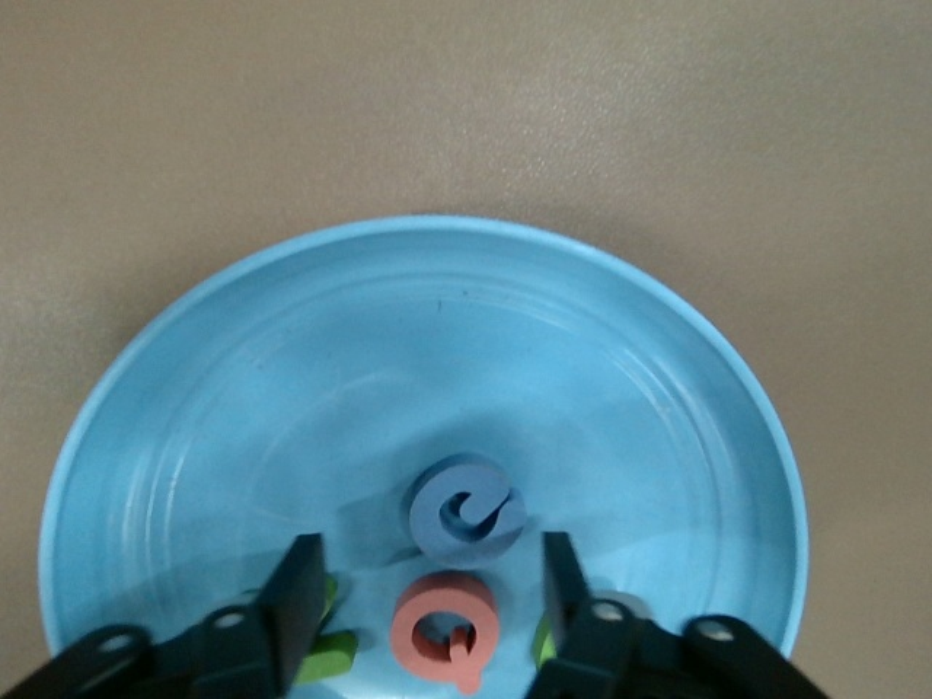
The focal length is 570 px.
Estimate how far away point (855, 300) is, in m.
0.16
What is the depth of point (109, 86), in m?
0.14
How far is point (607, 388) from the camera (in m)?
0.16
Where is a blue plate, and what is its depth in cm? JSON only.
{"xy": [280, 407], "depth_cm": 15.4}
